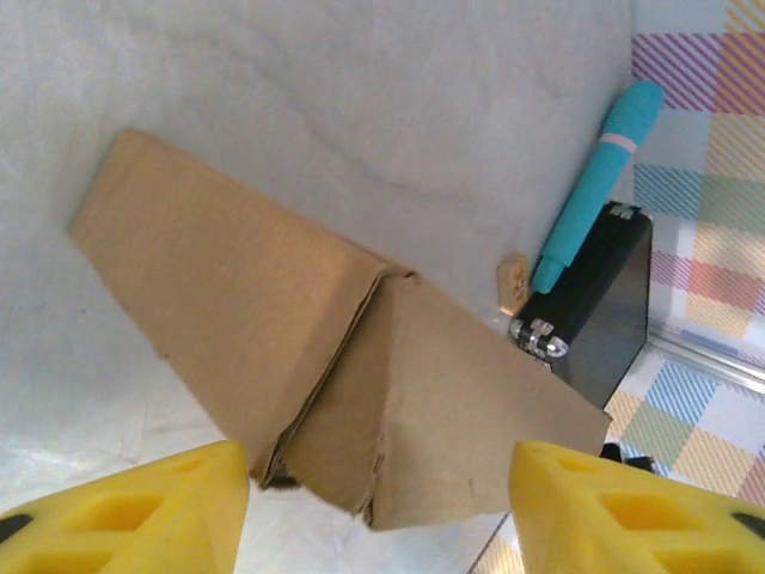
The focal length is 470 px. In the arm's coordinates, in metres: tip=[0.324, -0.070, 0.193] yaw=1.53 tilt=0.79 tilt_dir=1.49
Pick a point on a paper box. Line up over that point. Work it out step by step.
Paper box: at (362, 389)
Spot straight below the gripper: (378, 465)
Offset right in the image ≈ 0.005 m, ignoring height (the point only appears left of the landing spot because of the viewpoint)
Offset up in the image ≈ 0.011 m
Image right, in the arm's axes = (cos(yaw), sin(yaw)) = (cos(1.53), sin(1.53)) = (0.041, 0.999)
Image up, in the arm's axes = (-sin(yaw), cos(yaw)) = (-0.999, 0.041)
Move = offset right * image right + offset up * image up = 0.005 * (0.041, 0.999) + 0.011 * (-0.999, 0.041) = (-0.011, 0.005) m
Goal = tip + move = (0.324, -0.070) + (-0.011, 0.005) = (0.313, -0.065) m
Distance to move = sqrt((-0.011)^2 + 0.005^2) = 0.012 m
Lined up before the move (within 0.02 m)? 0.012 < 0.02, so yes
